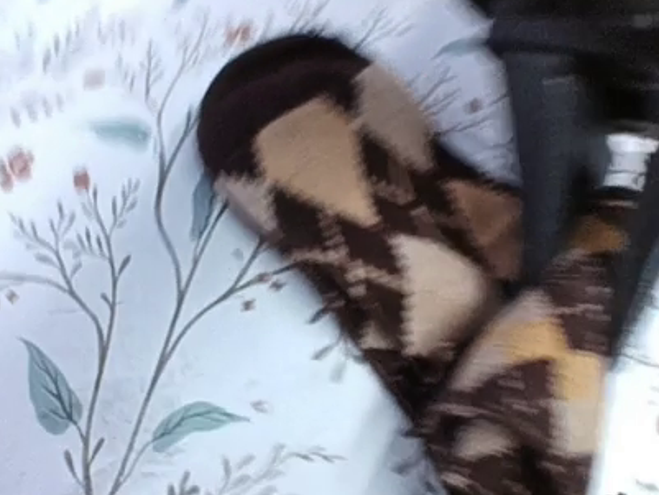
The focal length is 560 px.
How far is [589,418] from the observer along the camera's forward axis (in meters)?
0.114

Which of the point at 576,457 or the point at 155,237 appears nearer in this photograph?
the point at 576,457

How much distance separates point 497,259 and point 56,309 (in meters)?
0.134

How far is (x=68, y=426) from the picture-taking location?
0.460 feet

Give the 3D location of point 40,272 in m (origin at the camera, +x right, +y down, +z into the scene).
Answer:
(-0.092, 0.007, 0.162)

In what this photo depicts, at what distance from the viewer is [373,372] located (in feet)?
0.512

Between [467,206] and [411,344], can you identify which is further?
[467,206]

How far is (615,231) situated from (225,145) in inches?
4.32

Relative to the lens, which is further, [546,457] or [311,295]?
[311,295]

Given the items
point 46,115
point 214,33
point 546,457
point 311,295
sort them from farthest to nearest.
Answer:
1. point 214,33
2. point 46,115
3. point 311,295
4. point 546,457

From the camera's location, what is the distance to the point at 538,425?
0.357 ft

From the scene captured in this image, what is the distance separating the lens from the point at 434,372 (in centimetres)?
14.8

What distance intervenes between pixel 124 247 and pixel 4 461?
0.075 metres

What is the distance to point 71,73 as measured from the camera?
20.4cm

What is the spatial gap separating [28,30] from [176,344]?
16.7cm

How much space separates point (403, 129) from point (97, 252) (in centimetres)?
10.4

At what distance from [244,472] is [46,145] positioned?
5.27 inches

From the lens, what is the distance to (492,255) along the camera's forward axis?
6.45 inches

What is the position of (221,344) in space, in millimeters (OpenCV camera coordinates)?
(-31, 28, 157)

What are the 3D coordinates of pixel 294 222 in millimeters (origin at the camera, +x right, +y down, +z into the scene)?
(-9, -7, 151)

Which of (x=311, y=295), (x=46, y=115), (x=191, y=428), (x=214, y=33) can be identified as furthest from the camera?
(x=214, y=33)

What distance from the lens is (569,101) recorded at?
0.125 meters

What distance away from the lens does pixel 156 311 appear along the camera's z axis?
16.0cm
